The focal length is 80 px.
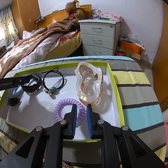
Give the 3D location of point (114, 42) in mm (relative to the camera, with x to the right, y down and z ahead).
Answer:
(308, -420, 689)

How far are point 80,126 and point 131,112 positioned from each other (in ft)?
0.31

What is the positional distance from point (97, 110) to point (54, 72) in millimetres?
126

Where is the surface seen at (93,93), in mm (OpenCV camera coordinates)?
(18, 18, 155)

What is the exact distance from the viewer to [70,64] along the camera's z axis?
0.574ft

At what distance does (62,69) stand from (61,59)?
8.4cm

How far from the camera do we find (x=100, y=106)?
0.447 ft

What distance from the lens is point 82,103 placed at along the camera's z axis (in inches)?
5.50

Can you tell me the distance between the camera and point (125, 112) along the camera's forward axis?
124 millimetres

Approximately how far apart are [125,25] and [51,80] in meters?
1.19

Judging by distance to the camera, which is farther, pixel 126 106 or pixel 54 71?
pixel 54 71

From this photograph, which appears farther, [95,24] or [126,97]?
[95,24]

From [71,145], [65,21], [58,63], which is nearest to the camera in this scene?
[71,145]

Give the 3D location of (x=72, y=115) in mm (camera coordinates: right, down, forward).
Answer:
(-13, 36, 87)

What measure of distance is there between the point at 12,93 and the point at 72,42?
786mm

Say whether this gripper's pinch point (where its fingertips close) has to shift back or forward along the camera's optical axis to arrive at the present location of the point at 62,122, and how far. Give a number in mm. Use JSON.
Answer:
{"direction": "back", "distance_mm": 55}

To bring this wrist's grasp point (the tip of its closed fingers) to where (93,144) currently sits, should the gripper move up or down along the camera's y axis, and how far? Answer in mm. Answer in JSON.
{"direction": "down", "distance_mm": 51}

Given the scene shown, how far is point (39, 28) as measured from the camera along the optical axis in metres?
1.43

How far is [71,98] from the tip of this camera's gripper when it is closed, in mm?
34

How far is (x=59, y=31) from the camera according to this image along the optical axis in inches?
27.30

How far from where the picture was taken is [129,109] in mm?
127

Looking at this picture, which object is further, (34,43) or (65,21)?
(65,21)

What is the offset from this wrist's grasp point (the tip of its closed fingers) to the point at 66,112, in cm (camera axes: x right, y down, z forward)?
(-2.8, 0.9, 0.4)

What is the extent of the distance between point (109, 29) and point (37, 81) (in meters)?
0.76

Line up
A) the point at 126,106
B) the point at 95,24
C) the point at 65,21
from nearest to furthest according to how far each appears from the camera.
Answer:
the point at 126,106 < the point at 95,24 < the point at 65,21

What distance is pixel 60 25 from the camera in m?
0.75

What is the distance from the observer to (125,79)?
6.84 inches
